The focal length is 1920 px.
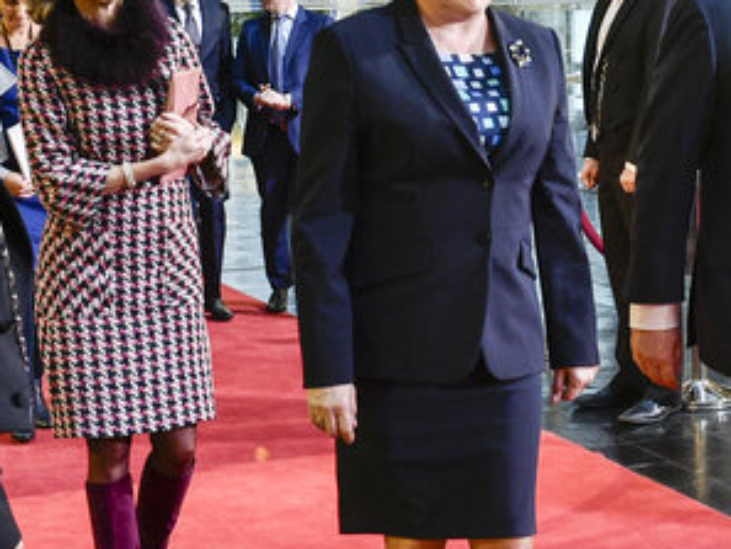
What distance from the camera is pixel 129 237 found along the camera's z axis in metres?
4.50

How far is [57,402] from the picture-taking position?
4.50m

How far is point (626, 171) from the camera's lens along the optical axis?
6744mm

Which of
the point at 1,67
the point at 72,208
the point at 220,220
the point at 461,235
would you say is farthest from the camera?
the point at 220,220

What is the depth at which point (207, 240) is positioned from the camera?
9559mm

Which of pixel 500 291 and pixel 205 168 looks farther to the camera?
pixel 205 168

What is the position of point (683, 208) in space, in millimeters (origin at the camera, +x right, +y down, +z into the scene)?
(639, -134, 3825)

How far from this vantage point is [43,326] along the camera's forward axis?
4.56m

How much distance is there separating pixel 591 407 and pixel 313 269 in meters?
4.17

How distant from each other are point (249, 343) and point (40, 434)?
6.57 feet

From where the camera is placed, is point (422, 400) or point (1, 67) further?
point (1, 67)

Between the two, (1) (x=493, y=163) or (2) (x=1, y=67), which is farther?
(2) (x=1, y=67)

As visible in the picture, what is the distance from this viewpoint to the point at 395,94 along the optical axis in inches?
140

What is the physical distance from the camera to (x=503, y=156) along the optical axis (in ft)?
11.8

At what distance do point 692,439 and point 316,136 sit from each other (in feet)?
12.4

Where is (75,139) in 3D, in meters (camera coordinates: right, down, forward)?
(-0.68, -0.32, 4.52)

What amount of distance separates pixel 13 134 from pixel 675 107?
3704 mm

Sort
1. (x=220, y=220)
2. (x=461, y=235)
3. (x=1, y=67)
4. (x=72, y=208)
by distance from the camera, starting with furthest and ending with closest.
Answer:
(x=220, y=220) → (x=1, y=67) → (x=72, y=208) → (x=461, y=235)

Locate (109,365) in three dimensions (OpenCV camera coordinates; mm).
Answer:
(-586, 209, 4462)

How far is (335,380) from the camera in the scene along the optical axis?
11.7ft

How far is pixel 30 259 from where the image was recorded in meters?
3.12

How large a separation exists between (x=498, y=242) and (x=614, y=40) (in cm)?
334

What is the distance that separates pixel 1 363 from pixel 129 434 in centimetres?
171
